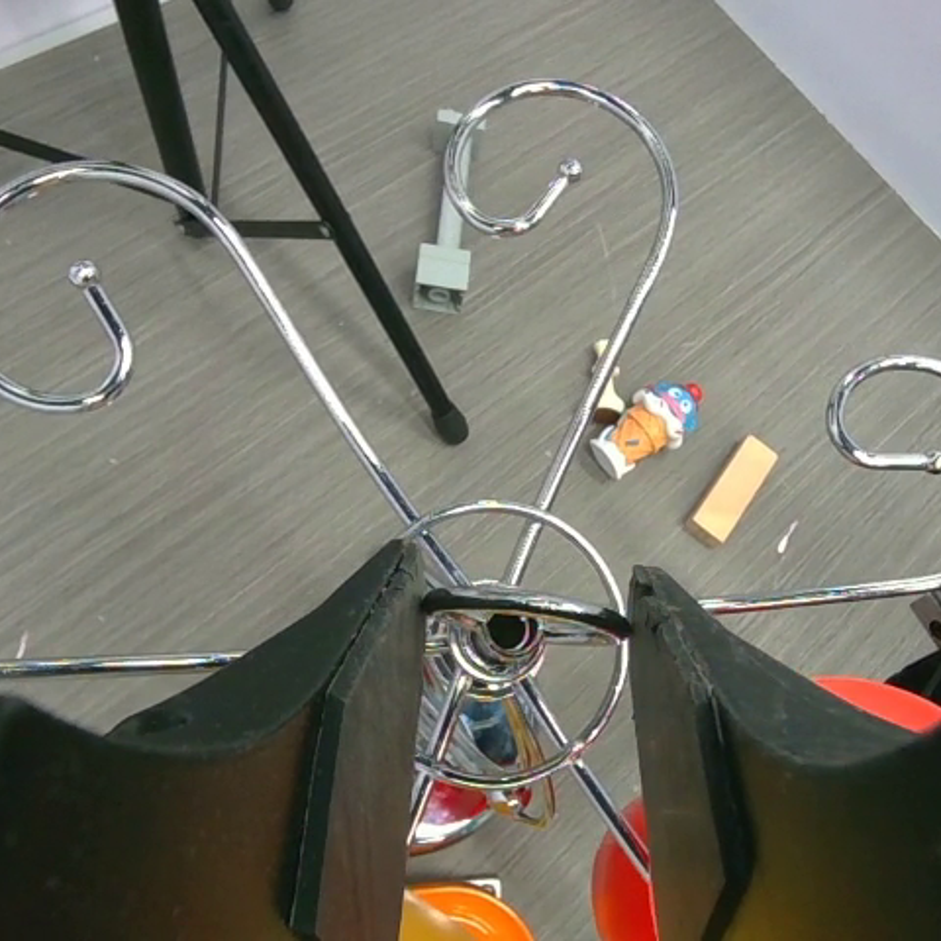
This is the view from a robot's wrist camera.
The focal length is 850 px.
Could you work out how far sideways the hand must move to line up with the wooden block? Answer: right: 119 millimetres
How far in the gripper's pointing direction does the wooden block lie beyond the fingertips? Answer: 252 millimetres
